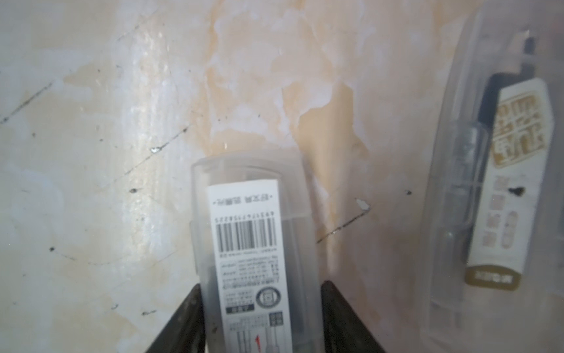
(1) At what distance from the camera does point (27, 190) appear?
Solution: 0.082 meters
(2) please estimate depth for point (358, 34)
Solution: 0.093 meters
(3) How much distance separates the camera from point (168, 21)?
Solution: 0.083 meters
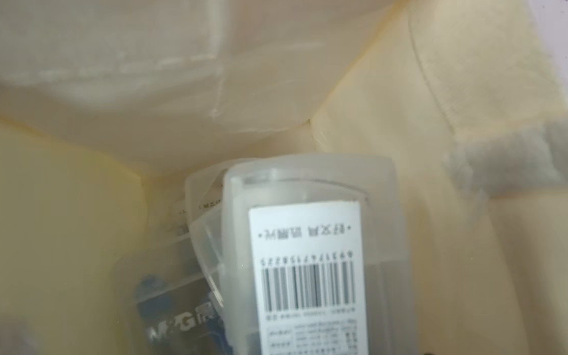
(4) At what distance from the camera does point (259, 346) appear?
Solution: 0.085 meters
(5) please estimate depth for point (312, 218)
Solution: 0.084 meters
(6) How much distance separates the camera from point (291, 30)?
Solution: 0.092 meters
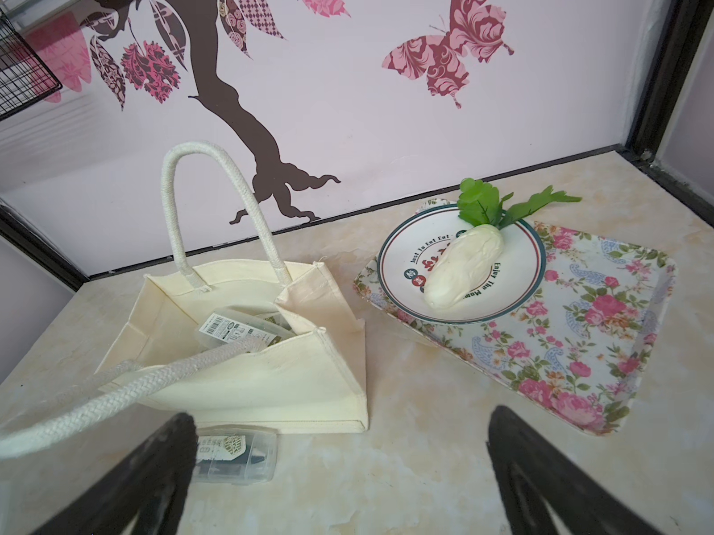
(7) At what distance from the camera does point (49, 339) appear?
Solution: 0.575 meters
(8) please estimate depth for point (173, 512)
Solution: 0.083 meters
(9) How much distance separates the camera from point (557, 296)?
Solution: 0.349 meters
